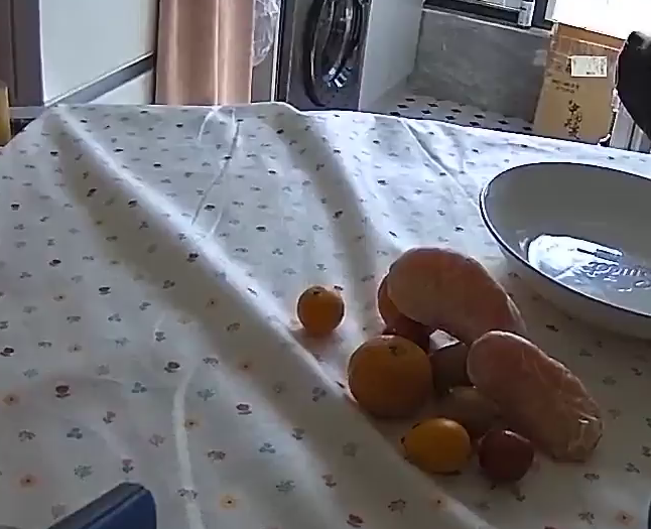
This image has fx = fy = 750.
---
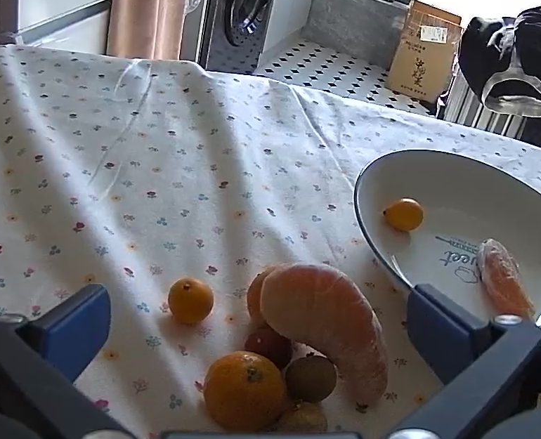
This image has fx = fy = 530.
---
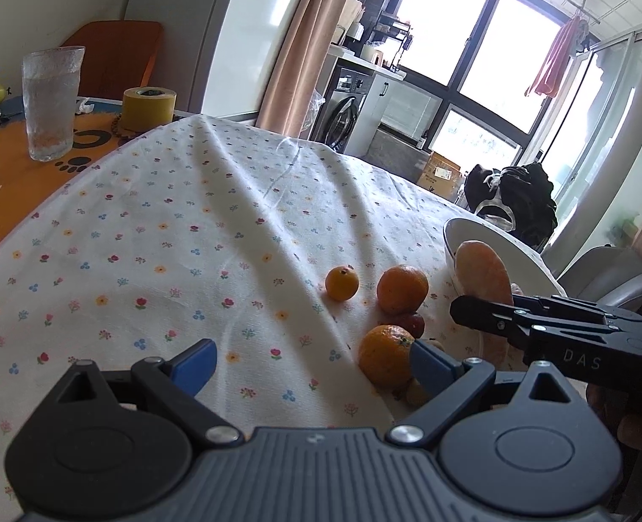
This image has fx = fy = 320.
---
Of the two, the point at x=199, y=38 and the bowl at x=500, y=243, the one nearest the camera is the bowl at x=500, y=243.
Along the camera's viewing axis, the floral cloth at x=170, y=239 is twenty-two centimetres out.
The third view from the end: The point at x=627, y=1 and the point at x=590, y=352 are two hundred seventy-three centimetres apart.
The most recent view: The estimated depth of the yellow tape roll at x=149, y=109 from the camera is thirty-four centimetres.
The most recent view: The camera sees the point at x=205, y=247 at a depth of twenty-three centimetres.
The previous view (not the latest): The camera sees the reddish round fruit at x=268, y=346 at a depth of twenty-six centimetres.
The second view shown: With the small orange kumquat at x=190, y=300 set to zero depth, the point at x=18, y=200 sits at five centimetres.
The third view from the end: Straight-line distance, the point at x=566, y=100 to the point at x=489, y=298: two hundred thirty-eight centimetres.
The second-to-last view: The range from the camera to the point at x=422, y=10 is two hundred thirty-four centimetres.
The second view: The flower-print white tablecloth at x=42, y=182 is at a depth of thirty-three centimetres.
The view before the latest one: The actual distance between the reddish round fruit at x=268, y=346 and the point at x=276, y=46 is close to two hundred thirty-seven centimetres.
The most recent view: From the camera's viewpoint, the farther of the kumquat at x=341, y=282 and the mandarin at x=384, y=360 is the kumquat.
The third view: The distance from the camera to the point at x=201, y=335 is seventeen centimetres.
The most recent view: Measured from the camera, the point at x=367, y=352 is eighteen centimetres away.
